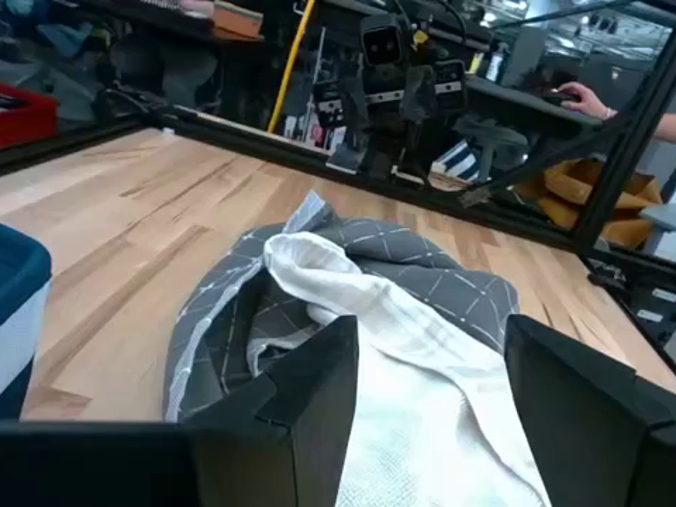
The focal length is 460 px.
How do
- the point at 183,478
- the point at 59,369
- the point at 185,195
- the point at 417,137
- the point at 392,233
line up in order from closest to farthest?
the point at 183,478 < the point at 59,369 < the point at 392,233 < the point at 185,195 < the point at 417,137

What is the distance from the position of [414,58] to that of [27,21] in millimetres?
3123

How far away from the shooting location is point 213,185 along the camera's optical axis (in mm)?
600

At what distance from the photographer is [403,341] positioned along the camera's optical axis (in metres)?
0.33

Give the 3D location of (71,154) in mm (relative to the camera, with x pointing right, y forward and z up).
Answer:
(-320, 579, 120)

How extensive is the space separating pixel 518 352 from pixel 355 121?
0.50m

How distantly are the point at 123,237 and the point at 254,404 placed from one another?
415 mm

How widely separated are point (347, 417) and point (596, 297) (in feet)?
1.95

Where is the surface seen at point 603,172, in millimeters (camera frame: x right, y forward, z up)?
(446, 727, 136)

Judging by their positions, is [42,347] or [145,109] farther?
[145,109]

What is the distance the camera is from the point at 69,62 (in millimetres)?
2844

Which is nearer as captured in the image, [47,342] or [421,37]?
[47,342]

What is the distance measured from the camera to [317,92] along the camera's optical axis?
565 millimetres

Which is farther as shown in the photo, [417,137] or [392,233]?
[417,137]

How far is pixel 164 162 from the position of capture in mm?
626

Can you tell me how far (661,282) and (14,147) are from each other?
0.92 m

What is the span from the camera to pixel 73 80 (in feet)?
9.43

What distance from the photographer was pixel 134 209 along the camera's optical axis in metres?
0.48

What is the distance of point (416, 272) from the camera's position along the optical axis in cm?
39.7

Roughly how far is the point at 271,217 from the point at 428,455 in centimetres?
35.6

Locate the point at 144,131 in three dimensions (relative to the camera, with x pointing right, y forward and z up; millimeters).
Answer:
(-294, 726, 186)

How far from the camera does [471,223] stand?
2.393 ft

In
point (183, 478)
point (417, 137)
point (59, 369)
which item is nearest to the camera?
point (183, 478)
